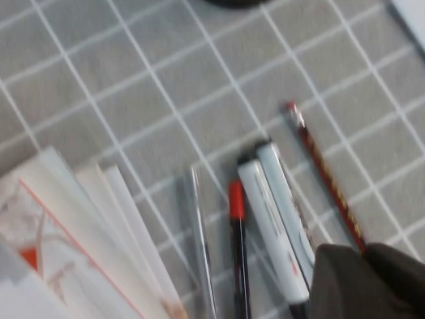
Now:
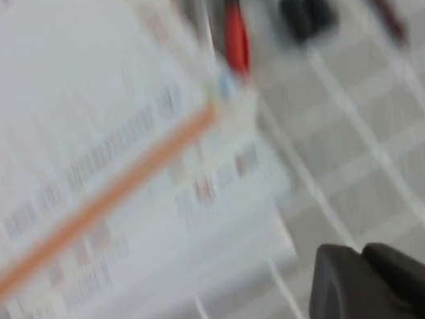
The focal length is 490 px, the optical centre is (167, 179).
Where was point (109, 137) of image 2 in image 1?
out of view
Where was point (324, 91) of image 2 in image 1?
out of view
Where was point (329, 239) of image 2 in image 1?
out of view
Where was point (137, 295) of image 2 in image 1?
out of view
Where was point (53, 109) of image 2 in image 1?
out of view
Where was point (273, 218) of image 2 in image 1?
out of view
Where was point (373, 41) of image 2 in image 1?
hidden
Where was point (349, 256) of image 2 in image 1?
on the gripper
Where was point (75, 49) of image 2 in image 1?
out of view
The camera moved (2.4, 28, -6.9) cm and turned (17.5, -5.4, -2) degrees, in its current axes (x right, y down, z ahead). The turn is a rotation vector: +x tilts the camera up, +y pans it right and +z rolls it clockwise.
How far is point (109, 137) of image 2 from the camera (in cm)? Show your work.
Same point in image 1: out of view, so can't triangulate
Depth ~ 26.7 cm
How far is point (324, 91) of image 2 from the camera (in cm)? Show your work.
Same point in image 1: out of view, so can't triangulate
Depth ~ 32.8 cm
